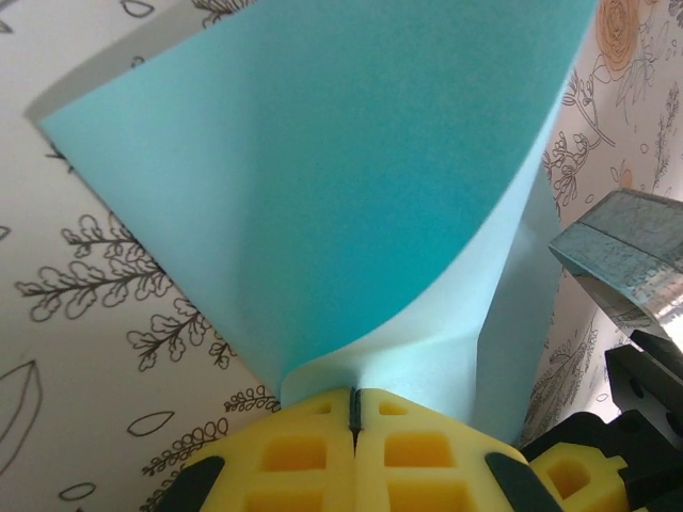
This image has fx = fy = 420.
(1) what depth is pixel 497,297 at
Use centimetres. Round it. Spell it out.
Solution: Thirteen centimetres.
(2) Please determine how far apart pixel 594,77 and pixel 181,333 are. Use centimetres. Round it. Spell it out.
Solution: Sixteen centimetres.
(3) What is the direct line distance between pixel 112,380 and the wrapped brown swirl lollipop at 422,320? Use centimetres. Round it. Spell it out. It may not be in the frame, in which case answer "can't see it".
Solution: can't see it
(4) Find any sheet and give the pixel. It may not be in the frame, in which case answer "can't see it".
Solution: 342,192
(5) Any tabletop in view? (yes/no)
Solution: Yes.
